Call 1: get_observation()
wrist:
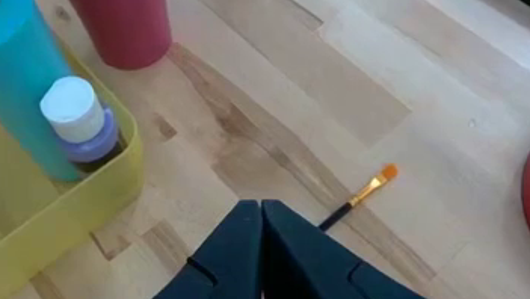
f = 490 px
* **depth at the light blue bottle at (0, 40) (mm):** 199
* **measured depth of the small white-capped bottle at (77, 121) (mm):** 224
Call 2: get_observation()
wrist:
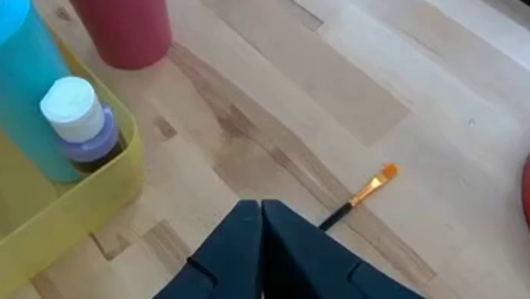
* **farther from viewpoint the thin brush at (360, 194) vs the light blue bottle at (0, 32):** thin brush
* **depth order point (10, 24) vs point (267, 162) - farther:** point (267, 162)
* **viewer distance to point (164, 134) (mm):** 337
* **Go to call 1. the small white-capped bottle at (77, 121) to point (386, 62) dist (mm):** 231
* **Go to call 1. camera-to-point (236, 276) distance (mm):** 71
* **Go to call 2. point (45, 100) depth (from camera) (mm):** 224
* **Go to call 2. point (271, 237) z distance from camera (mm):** 91
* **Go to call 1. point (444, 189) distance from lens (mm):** 320
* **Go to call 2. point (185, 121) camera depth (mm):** 342
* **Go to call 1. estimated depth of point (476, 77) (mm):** 360
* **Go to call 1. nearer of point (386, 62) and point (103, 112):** point (103, 112)
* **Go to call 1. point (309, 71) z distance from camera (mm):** 362
